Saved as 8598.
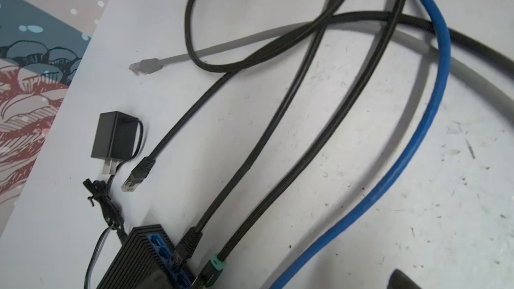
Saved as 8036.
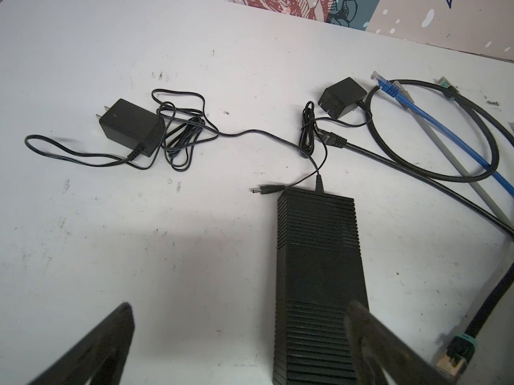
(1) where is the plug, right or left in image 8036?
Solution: left
